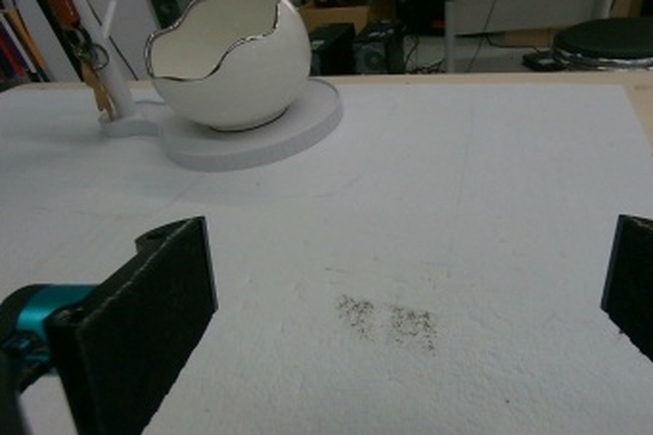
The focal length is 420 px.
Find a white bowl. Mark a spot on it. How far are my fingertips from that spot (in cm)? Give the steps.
Where the fingertips would meet: at (396, 240), depth ≈ 11.2 cm
White bowl: at (230, 56), depth ≈ 29.4 cm
Forward = object depth − fingertip depth = 29.4 − 11.2 = 18.2 cm
Right of the fingertips ≈ -10.3 cm
Down from the fingertips ≈ -11.9 cm
Straight-line distance = √(forward² + right² + down²) = √(18.2² + (-10.3)² + (-11.9)²) = 24.1 cm
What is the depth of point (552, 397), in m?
0.161
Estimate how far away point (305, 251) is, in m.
0.245
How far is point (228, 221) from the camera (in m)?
0.279
